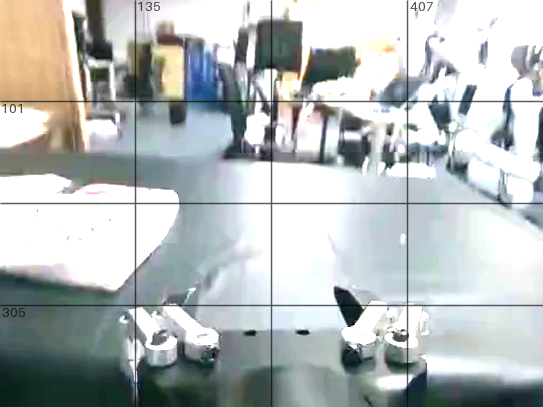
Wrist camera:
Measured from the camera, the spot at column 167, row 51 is 7.087m away.
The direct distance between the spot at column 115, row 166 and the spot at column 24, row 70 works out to 1.140m.
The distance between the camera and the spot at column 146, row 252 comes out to 0.407m.
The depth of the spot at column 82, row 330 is 0.290m.
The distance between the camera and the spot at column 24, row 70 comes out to 1.454m.
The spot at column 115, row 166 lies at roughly 0.717m from the camera.
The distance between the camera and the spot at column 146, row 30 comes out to 6.972m.
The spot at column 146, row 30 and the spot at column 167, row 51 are 0.556m apart.
